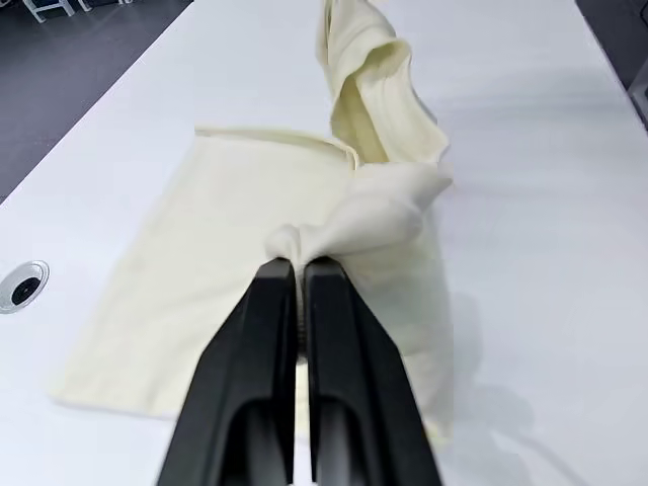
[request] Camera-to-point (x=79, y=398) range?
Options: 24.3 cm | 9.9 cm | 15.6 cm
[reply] 24.3 cm
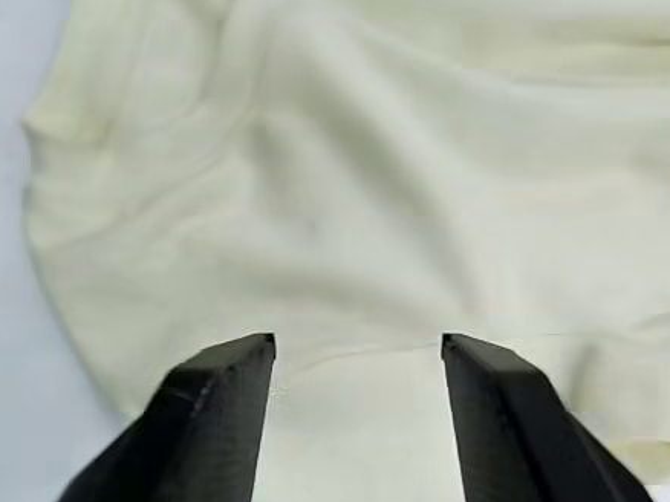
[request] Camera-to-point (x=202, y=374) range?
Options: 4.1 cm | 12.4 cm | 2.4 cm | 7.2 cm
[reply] 7.2 cm
